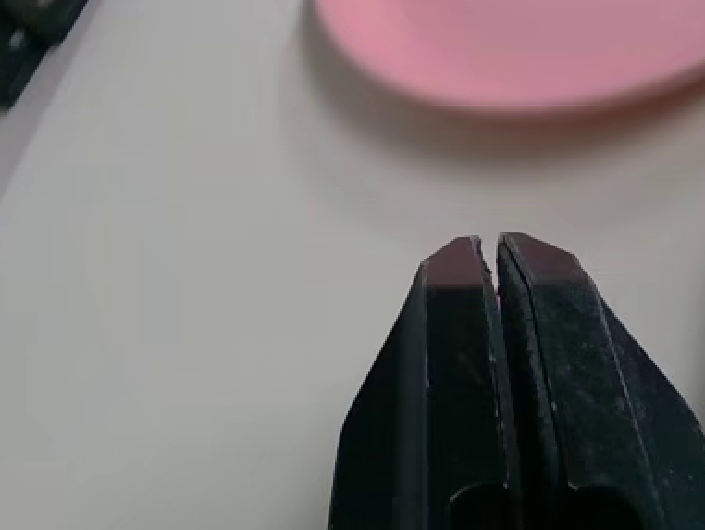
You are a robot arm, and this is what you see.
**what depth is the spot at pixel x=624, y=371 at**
~6.8 centimetres

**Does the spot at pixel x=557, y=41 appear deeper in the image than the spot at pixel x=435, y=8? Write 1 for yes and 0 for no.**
0

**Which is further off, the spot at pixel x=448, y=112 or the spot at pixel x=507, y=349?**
The spot at pixel x=448, y=112

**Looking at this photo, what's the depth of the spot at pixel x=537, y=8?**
~22.9 centimetres

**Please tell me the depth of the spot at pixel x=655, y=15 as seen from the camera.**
~20.5 centimetres

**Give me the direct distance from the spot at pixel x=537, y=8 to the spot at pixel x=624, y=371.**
~19.0 centimetres

